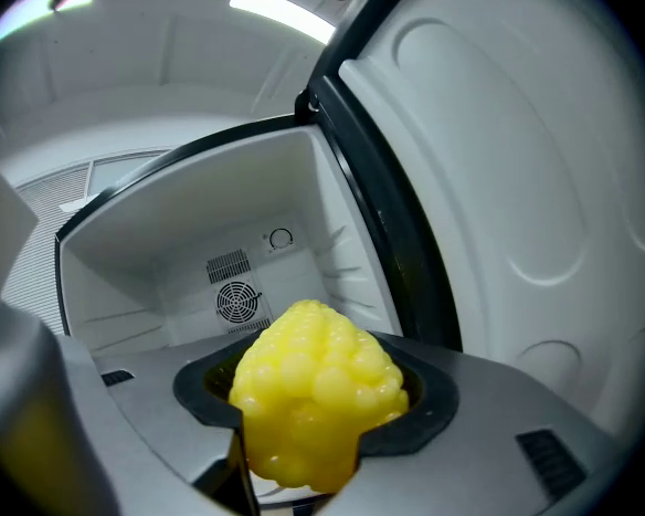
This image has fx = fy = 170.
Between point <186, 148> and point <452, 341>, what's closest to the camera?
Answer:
point <452, 341>
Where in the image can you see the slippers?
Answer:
Not in the image
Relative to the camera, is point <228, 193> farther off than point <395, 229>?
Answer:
Yes
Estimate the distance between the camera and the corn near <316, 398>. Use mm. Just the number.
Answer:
62
